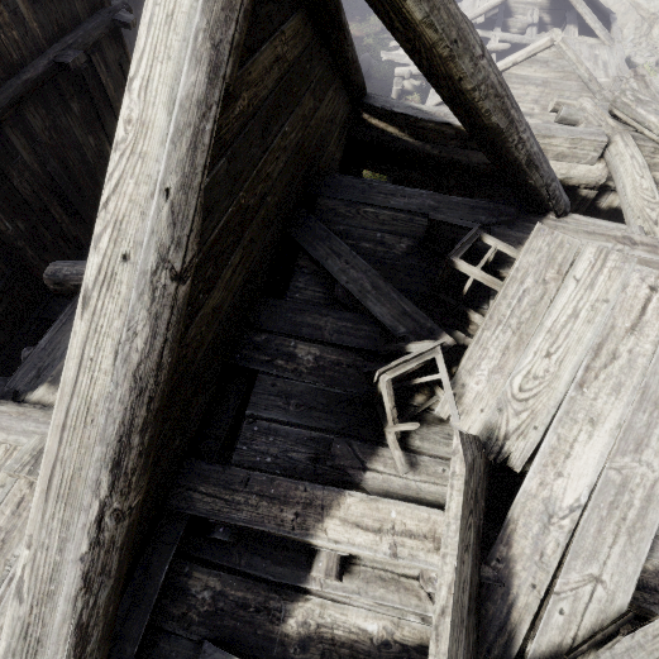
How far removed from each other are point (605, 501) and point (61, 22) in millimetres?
9500

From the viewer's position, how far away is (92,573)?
1.75m

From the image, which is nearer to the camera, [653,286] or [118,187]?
[118,187]

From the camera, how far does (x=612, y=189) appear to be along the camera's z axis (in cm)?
690

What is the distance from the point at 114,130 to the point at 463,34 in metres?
7.78

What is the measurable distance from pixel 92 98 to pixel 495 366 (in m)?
8.35

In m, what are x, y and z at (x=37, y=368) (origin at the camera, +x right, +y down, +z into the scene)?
(-2.95, 0.40, 4.07)

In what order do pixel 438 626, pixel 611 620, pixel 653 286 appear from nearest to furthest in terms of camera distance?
pixel 438 626 → pixel 611 620 → pixel 653 286

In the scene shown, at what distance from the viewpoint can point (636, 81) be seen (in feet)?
27.1

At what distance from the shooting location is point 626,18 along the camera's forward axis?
3085 centimetres

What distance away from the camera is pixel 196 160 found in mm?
1824

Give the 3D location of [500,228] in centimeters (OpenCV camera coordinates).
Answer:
(193, -115, 461)

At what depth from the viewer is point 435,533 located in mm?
2749

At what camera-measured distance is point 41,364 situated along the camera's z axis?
410 cm

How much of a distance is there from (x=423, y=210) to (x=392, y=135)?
10.0 feet

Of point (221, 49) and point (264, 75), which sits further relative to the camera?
point (264, 75)

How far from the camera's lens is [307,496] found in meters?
2.87

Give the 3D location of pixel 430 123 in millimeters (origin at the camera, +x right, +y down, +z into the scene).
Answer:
(1667, -3402, 6715)

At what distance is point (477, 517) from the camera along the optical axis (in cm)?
263

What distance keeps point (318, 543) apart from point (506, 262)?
324 centimetres

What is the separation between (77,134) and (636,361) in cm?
883

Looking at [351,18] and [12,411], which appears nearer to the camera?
[12,411]

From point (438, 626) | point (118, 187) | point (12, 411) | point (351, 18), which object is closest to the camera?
point (118, 187)
